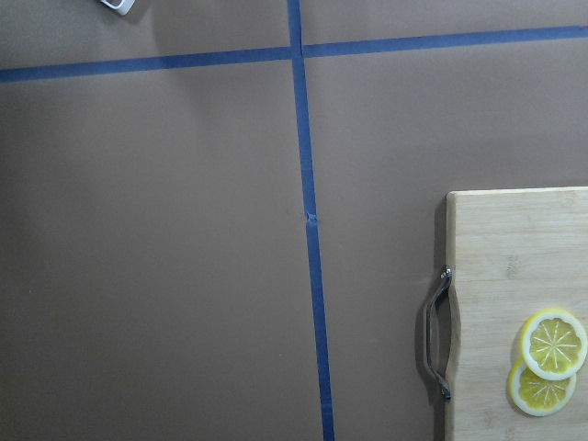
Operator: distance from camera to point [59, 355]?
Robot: It's about 37.1 cm away.
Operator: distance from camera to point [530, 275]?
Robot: It's about 35.6 cm away.
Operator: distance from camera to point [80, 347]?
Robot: It's about 37.0 cm away.
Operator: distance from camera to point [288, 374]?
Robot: It's about 37.7 cm away.
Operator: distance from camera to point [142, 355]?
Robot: It's about 37.2 cm away.
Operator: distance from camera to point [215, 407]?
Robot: It's about 37.9 cm away.
